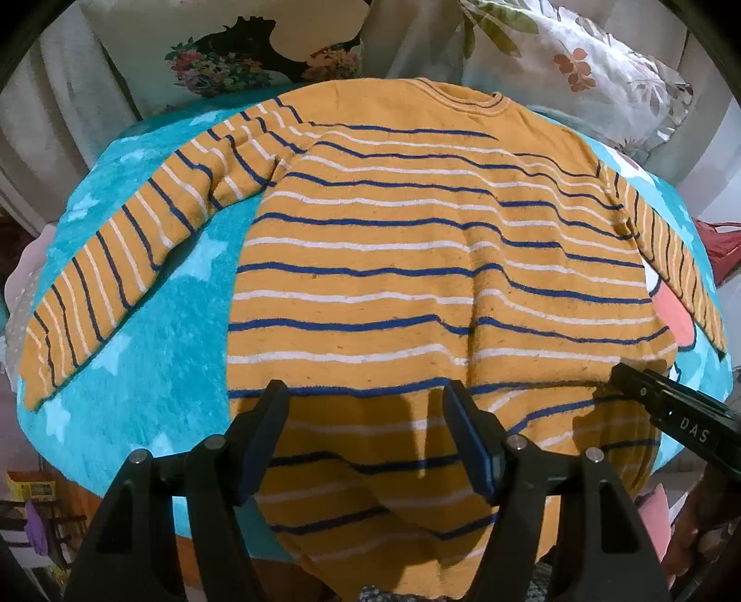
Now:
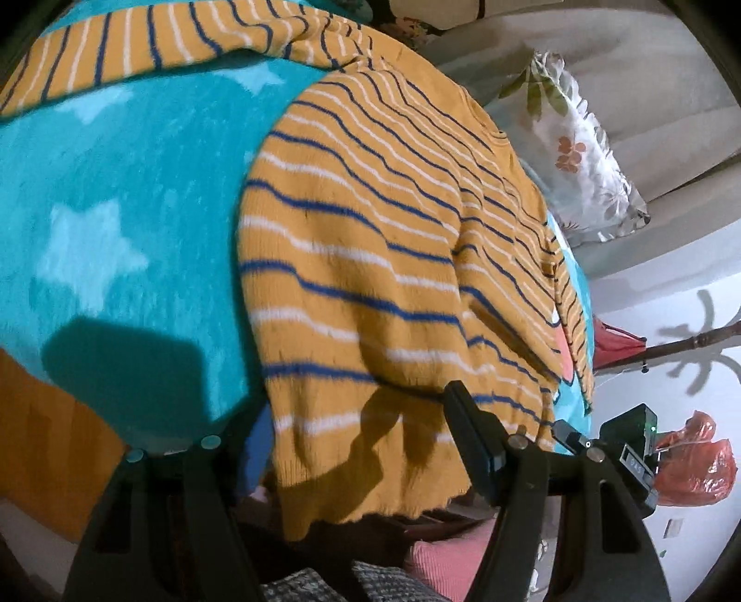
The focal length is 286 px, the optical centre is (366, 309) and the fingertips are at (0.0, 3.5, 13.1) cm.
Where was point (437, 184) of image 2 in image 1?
[425, 248]
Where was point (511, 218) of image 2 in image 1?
[546, 212]
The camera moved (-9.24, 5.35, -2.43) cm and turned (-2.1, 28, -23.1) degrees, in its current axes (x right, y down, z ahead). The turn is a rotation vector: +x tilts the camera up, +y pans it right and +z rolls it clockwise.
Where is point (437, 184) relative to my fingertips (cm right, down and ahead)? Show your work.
Same point in image 1: (425, 248)
Lens distortion: small
With the camera's turn undone = (425, 248) rotated by (2.1, -28, 23.1) degrees = (308, 237)
Parallax in x = 308 - 437 = -129 px
Pixels from centre = 308 - 366 = -58 px
Depth = (focal length * move right - pixels from centre * move ahead) / parallax = (286 * (-9.24) - (-58) * (-2.43)) / (-129) = (-2642.64 - 140.94) / (-129) = -2783.58 / (-129) = 21.6 cm
Right of the camera ~ 5.9 cm
Down from the camera ~ -10.5 cm
Offset = (right, down, depth) - fingertips = (5.9, -10.5, 21.6) - (0.0, 3.5, 13.1) = (5.9, -14.0, 8.5) cm
Between the fingers? no
